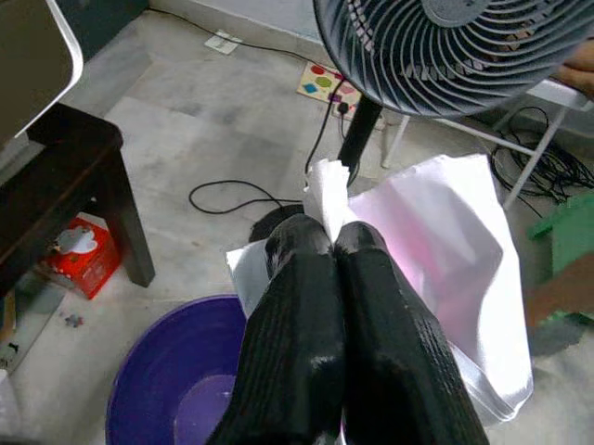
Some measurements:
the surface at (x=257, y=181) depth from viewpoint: 102.0 cm
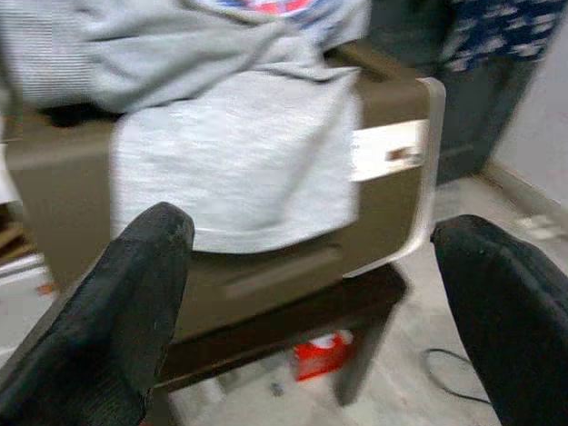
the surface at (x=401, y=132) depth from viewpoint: 39.2 cm
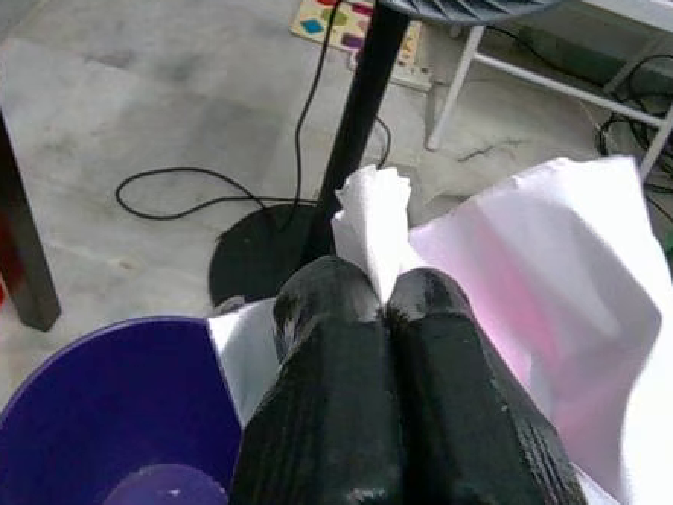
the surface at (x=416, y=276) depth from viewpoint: 9.1 cm
